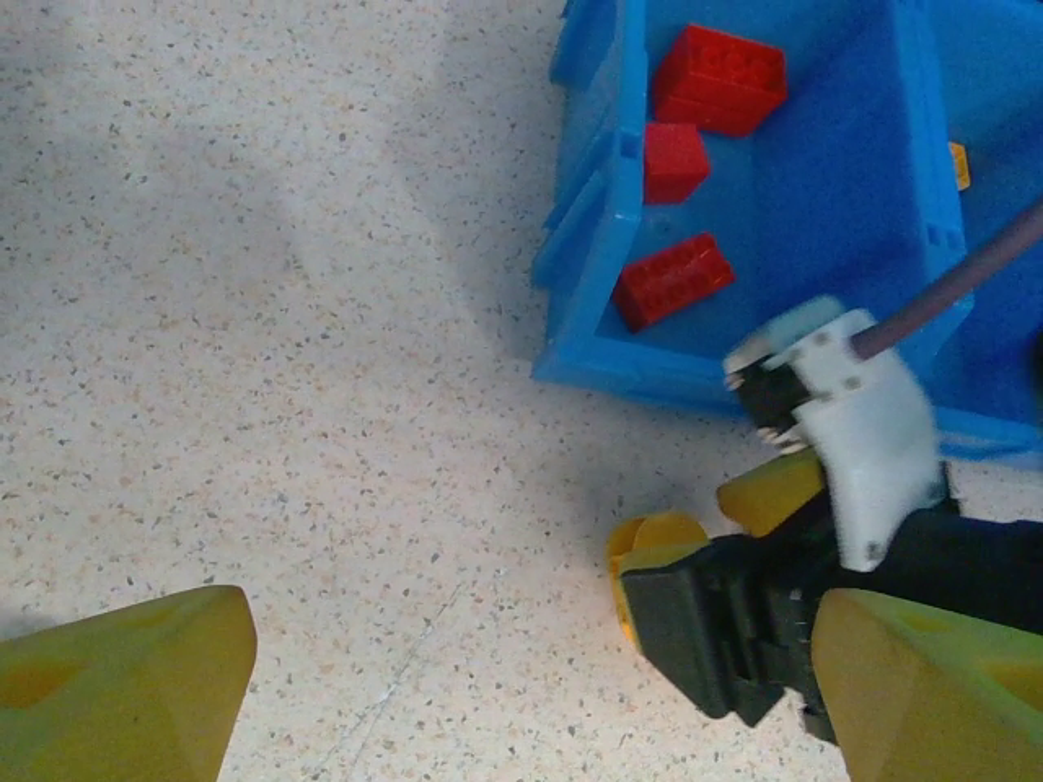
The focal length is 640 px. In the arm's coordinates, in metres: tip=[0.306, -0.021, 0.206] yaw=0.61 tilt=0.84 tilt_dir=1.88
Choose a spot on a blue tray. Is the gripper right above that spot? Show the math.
Blue tray: pixel (835, 202)
Going straight down, the gripper lands at: (387, 606)
Gap right in the picture ≈ 0.202 m
Gap up in the picture ≈ 0.196 m
Picture right, in the arm's axes = (cos(yaw), sin(yaw)) = (cos(0.61), sin(0.61)) = (0.820, 0.573)
Picture up, in the arm's axes = (-sin(yaw), cos(yaw)) = (-0.573, 0.820)
Move = gap right * picture right + gap up * picture up = 0.202 * (0.820, 0.573) + 0.196 * (-0.573, 0.820) = (0.053, 0.276) m
New position = tip + move = (0.306, -0.021) + (0.053, 0.276) = (0.359, 0.255) m
Distance to move = sqrt(0.053^2 + 0.276^2) = 0.281 m
Lined up (within 0.02 m)? 0.281 >= 0.02, so no
